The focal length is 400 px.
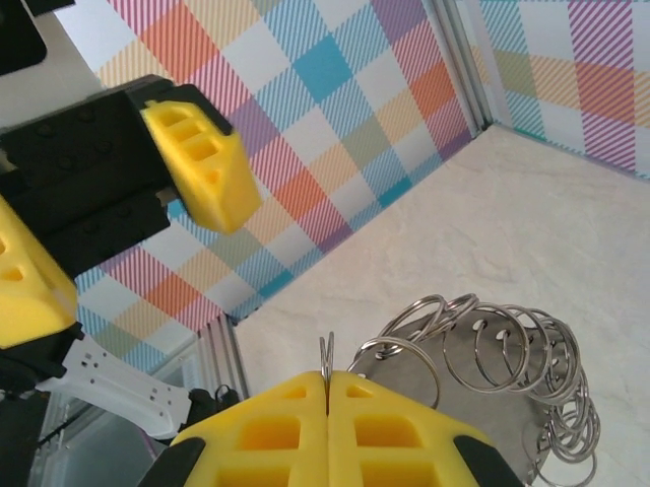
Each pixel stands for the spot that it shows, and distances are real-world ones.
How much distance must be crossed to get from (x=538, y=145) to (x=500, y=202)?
0.148 meters

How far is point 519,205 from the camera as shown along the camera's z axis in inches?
26.49

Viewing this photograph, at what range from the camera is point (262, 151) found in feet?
2.485

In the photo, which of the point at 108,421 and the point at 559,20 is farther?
the point at 108,421

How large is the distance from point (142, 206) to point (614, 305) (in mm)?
559

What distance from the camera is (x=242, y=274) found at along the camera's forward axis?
88.2 cm

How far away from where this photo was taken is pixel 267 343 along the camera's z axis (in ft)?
2.567

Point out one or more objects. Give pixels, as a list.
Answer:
- keyring [484, 391]

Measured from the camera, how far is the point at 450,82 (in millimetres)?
826

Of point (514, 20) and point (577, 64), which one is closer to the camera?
point (577, 64)

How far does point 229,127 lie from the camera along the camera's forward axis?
0.156 m

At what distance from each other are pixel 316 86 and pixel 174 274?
468 mm

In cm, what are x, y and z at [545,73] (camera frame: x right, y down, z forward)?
(36.6, -27.8, 64.0)

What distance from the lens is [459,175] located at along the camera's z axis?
0.797 m

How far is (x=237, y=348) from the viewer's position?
2.695ft

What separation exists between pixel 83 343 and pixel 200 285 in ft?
1.297

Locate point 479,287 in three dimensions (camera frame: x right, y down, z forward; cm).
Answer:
(24.6, 6.6, 61.4)

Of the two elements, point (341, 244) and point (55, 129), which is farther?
point (341, 244)
